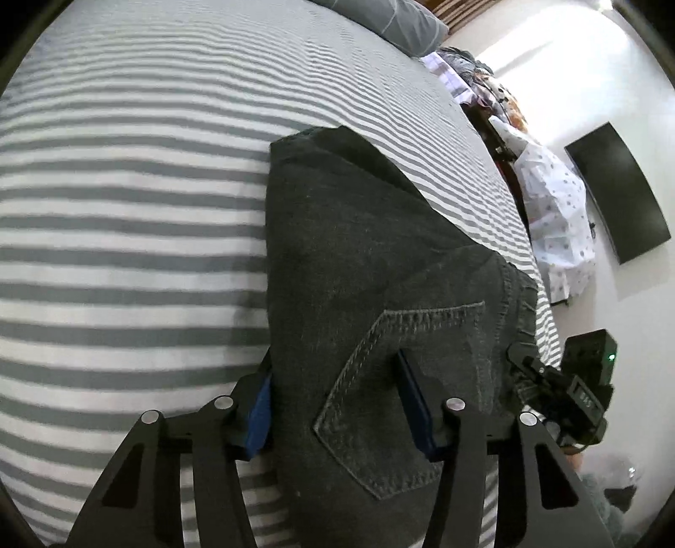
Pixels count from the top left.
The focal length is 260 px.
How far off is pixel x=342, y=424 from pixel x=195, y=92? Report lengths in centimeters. Around 23.8 centimeters.
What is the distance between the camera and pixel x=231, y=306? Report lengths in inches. About 4.7 inches.
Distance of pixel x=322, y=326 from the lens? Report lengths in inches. I'd estimate 4.6 inches.
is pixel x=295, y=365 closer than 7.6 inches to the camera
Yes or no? yes
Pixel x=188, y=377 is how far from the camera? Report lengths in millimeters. Its depth is about 97 millimeters.
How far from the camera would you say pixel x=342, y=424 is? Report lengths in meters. About 0.101 meters.
